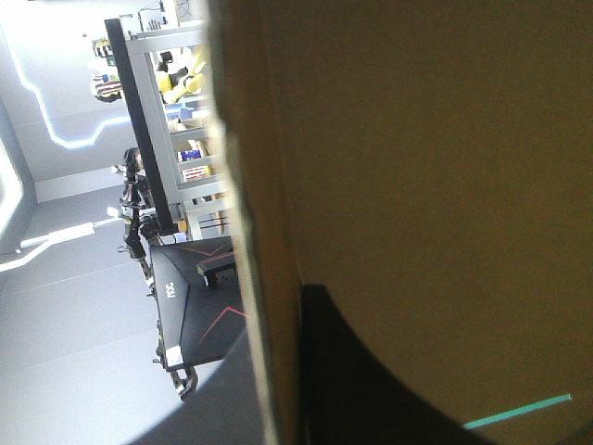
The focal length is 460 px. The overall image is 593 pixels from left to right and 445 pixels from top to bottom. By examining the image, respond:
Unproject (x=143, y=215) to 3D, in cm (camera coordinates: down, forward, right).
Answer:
(7.4, 213.8, -69.6)

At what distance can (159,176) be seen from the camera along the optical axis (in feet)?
6.305

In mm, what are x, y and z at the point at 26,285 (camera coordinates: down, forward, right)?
(664, 3591, -2064)

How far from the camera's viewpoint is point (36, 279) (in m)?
3.651

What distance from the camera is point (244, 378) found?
76mm

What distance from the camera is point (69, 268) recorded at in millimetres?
3740

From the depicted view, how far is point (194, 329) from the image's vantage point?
150.3 cm

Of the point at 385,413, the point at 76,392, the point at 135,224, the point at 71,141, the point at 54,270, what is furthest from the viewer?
the point at 71,141

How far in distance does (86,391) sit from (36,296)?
1139 mm

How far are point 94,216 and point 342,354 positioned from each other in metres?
4.618

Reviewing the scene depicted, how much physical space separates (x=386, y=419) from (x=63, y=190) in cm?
508.5

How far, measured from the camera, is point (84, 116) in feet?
14.416

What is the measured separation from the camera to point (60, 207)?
177.43 inches

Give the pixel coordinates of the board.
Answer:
[418,167]

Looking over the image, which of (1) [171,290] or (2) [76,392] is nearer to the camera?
(1) [171,290]

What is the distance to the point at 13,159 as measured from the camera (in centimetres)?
428.2

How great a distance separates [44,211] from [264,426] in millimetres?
4998

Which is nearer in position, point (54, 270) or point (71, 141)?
point (54, 270)
